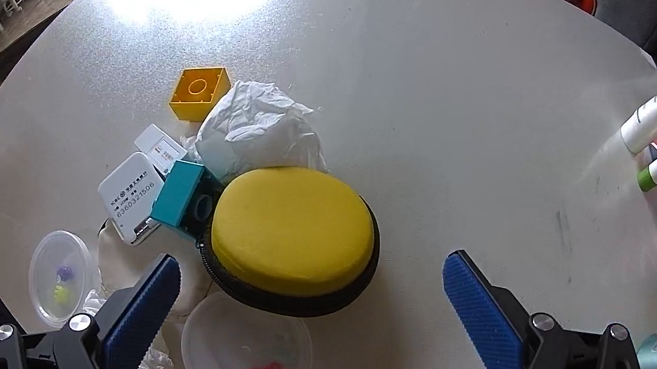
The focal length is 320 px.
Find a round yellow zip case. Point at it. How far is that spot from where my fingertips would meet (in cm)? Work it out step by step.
Where the fingertips would meet: pixel (312, 255), depth ~ 12.9 cm
Round yellow zip case: pixel (290, 239), depth ~ 12.2 cm
Ahead = object depth - fingertip depth = 12.2 - 12.9 = -0.7 cm
Right of the fingertips ~ -0.9 cm
Down from the fingertips ~ -0.8 cm
Straight-line distance = sqrt(ahead**2 + right**2 + down**2) = sqrt((-0.7)**2 + (-0.9)**2 + (-0.8)**2) = 1.4 cm
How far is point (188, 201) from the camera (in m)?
0.131
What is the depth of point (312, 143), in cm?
17.0
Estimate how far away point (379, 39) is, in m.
0.233
